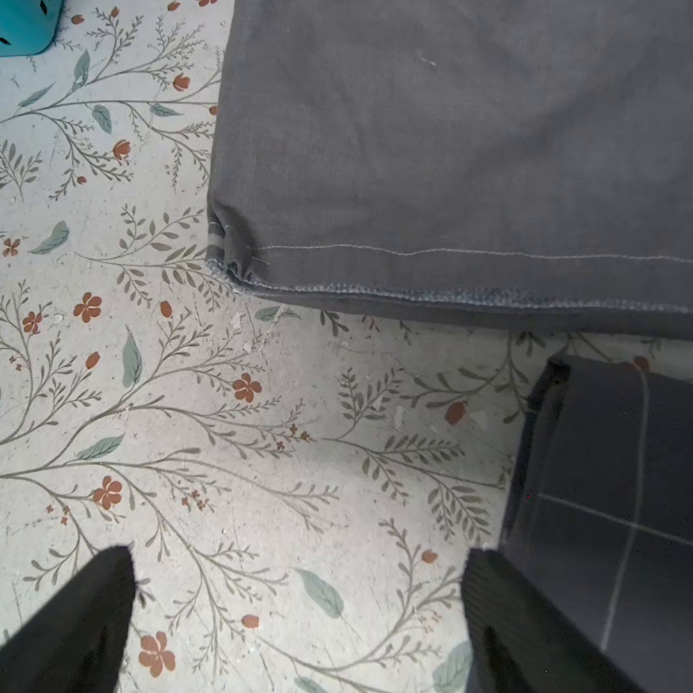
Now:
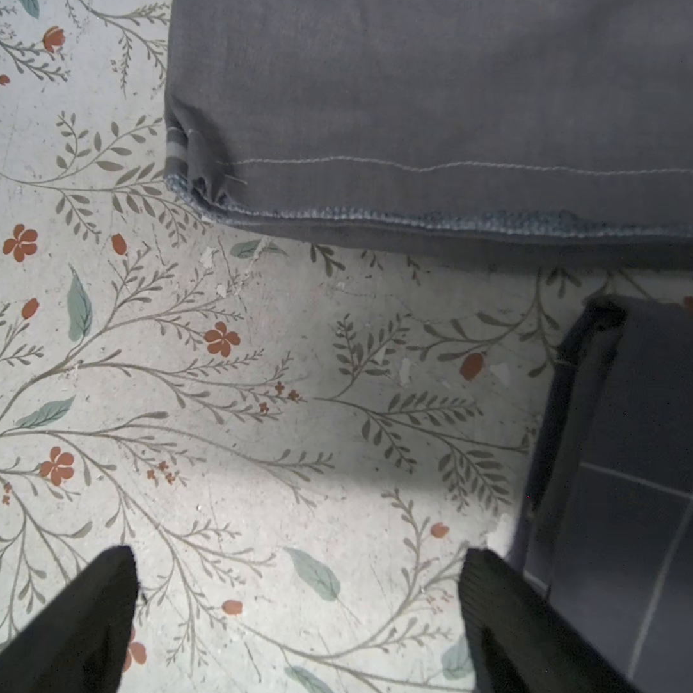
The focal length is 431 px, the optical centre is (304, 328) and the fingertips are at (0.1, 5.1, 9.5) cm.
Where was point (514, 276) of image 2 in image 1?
[489, 338]
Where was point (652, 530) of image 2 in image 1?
[602, 553]
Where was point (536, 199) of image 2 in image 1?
[498, 277]
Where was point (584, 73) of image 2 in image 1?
[535, 179]
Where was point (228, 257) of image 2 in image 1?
[253, 320]
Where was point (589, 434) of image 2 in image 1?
[543, 471]
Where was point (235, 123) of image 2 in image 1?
[261, 219]
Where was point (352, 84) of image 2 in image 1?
[352, 188]
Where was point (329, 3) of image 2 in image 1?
[334, 129]
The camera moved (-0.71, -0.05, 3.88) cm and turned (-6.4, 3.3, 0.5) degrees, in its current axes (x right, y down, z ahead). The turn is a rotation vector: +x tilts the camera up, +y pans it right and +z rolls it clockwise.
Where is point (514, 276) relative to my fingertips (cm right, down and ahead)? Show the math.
Same point in image 1: (489, 338)
Lens distortion: small
Without the rotation = (489, 338) rotated by (6.4, -3.3, -0.5) degrees = (461, 289)
Shift in x = 461 - 514 = -53 px
Pixels from centre = 461 - 304 = 157 px
Depth = (focal length · move right - pixels from centre · move ahead) / shift = (431 · (-0.71) - 157 · 3.88) / (-53) = (-306.01 - 609.16) / (-53) = -915.17 / (-53) = 17.3 cm
Right of the camera = (x - centre x) · depth / focal length = (514 - 304) · 17.3 / 431 = 8.4 cm
Down from the camera = (y - centre y) · depth / focal length = (276 - 328) · 17.3 / 431 = -2.1 cm
Offset = (right, down, depth) - fingertips = (8.4, -2.1, 17.3) - (0.1, 5.1, 9.5) = (8.3, -7.2, 7.8) cm
Is that point where the fingertips would close? no
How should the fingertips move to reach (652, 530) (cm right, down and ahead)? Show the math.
Same point in image 1: (602, 553)
Lens distortion: small
Without the rotation = (602, 553) rotated by (6.4, -3.3, -0.5) degrees = (555, 486)
Shift in x = 555 - 652 = -97 px
Pixels from centre = 555 - 304 = 251 px
Depth = (focal length · move right - pixels from centre · move ahead) / shift = (431 · (-0.71) - 251 · 3.88) / (-97) = (-306.01 - 973.88) / (-97) = -1279.89 / (-97) = 13.2 cm
Right of the camera ≈ 10.7 cm
Down from the camera ≈ 5.8 cm
Offset = (right, down, depth) - fingertips = (10.7, 5.8, 13.2) - (0.1, 5.1, 9.5) = (10.6, 0.7, 3.7) cm
Is that point where the fingertips would close? no
